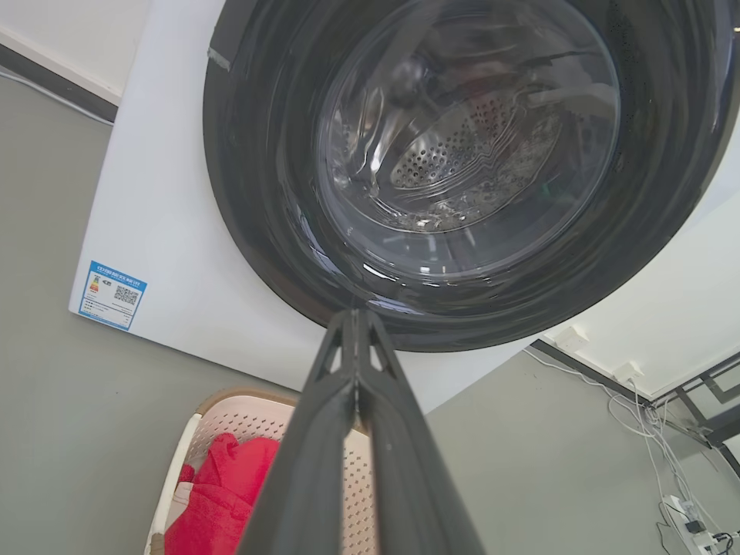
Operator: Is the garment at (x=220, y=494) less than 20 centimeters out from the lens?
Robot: No.
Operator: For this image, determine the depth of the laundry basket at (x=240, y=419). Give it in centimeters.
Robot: 47.2 centimeters.
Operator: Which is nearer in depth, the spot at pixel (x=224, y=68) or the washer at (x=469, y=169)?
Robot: The spot at pixel (x=224, y=68).
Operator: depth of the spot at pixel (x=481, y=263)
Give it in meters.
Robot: 0.477 meters.
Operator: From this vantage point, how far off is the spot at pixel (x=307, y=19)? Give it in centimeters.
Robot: 28.3 centimeters.
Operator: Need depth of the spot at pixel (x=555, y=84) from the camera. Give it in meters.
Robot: 0.354 meters.
